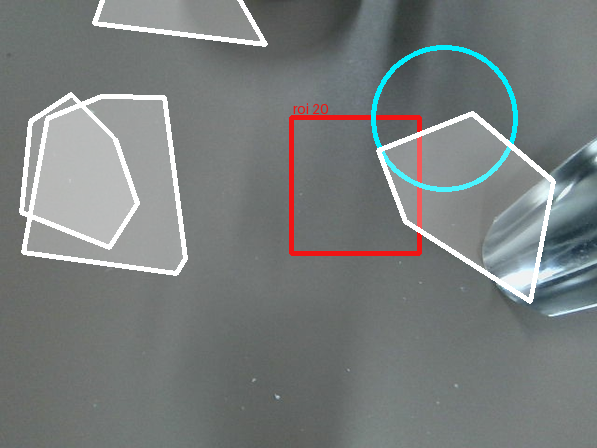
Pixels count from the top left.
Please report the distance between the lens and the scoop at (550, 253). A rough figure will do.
Around 27 centimetres.
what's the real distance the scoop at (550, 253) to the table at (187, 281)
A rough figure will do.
Looks like 24 centimetres.
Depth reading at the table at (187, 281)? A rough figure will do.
31 centimetres, roughly.
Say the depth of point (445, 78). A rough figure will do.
Estimated at 30 centimetres.
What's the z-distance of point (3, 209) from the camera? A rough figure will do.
32 centimetres.
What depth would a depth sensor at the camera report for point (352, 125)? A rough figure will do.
It's about 30 centimetres away.
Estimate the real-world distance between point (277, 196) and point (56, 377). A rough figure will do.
Somewhere around 21 centimetres.
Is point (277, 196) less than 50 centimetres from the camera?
yes
